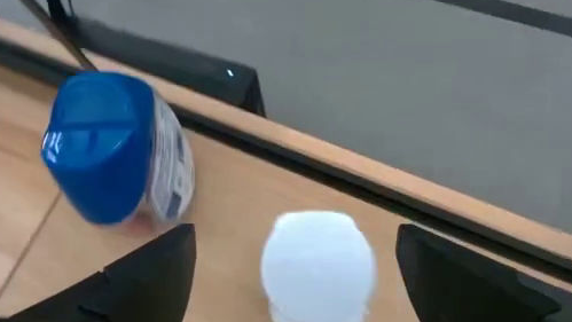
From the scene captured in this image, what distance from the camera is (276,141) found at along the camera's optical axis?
268 mm

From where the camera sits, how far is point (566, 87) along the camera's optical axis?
122.8 centimetres

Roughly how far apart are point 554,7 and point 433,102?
0.565m

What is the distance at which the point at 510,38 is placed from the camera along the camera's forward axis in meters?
1.296

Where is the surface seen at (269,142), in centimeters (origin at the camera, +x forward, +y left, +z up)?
(26.5, 1.2, 1.3)

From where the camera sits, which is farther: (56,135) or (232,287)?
(232,287)

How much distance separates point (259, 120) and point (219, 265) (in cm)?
11.7

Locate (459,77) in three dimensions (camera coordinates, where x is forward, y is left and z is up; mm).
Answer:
(1253, -565, 273)

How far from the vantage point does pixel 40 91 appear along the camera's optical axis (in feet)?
1.035

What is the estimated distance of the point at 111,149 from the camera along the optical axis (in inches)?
5.50

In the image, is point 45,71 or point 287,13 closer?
point 45,71

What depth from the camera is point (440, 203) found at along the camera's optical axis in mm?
250

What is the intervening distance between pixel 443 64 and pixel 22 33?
123.3 centimetres

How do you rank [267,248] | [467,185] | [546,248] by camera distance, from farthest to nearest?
[467,185] > [546,248] > [267,248]

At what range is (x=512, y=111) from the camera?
120.5 centimetres

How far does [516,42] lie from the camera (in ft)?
4.232

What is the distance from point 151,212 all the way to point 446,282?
0.431 feet

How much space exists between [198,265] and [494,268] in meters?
0.170

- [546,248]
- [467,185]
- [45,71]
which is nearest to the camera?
[546,248]

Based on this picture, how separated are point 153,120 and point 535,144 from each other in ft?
4.255

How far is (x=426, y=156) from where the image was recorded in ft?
3.823

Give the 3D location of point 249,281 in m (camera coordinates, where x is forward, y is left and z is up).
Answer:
(0.209, 0.021, -0.069)

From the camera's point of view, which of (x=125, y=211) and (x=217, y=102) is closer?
(x=125, y=211)
